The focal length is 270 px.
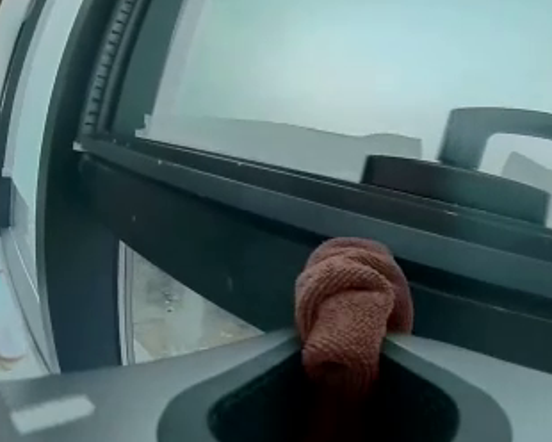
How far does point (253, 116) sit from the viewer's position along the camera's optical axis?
259 mm

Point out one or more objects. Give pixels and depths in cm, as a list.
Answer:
- bottom rail (524, 259): 8.8 cm
- handle (465, 134): 12.6 cm
- cloth (349, 298): 8.9 cm

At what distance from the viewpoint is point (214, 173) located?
195 millimetres

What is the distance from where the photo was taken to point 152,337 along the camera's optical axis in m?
0.454

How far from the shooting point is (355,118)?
0.653 feet

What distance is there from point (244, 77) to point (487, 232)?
10.37 inches

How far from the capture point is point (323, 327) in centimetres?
8.6

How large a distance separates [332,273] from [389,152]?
0.124 meters

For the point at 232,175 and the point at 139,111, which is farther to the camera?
the point at 139,111

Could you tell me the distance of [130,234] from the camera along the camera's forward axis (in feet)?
0.879

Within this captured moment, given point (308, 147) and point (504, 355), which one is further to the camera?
point (308, 147)

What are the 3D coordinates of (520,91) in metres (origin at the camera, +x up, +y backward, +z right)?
(0.091, -0.125, 0.167)

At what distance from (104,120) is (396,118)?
1.143 feet

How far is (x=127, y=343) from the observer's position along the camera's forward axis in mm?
484

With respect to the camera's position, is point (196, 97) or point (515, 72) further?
point (196, 97)

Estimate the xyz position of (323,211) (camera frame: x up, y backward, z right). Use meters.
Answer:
(0.005, -0.134, 0.023)

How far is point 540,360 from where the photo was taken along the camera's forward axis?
3.31 inches

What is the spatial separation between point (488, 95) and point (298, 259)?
17.6cm
